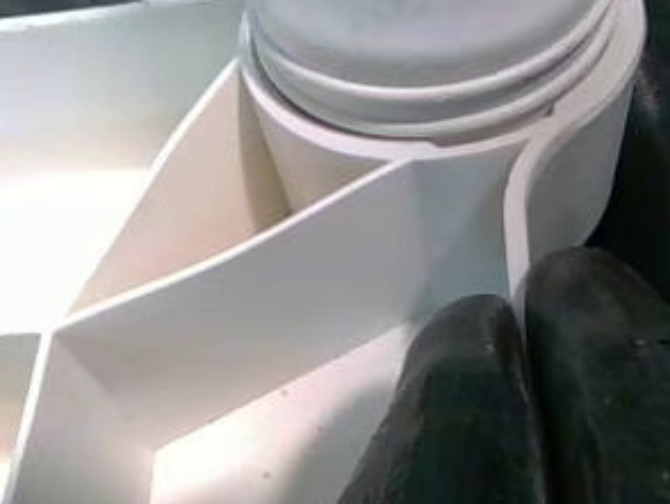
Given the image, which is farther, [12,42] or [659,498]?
[12,42]

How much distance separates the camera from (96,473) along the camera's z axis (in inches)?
5.51

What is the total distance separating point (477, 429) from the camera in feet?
0.215

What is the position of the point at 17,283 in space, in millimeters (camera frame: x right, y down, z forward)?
(-63, 6, 191)

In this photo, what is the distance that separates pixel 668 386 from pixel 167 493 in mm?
105

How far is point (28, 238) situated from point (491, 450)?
153 millimetres

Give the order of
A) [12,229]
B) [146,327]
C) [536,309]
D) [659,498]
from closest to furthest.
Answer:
[659,498] → [536,309] → [146,327] → [12,229]

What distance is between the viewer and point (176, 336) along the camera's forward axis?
0.140 metres

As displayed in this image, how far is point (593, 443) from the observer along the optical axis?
2.52 inches

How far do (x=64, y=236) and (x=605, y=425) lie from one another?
0.152m

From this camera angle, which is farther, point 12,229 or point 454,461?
point 12,229

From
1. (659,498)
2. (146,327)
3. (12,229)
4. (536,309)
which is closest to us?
(659,498)

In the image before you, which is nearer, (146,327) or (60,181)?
(146,327)

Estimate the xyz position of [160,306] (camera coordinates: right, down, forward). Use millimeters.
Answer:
(-24, 8, 134)

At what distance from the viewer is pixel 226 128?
6.10 inches

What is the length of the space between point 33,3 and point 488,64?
14.4 cm

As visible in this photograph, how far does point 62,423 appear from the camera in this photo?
0.440 feet

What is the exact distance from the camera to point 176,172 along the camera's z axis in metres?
0.150

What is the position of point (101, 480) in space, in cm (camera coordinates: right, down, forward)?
(-3.4, 3.4, 14.1)

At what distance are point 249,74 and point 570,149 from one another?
50 millimetres

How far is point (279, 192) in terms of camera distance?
16.8 cm

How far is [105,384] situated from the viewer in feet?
0.475

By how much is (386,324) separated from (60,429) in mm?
51
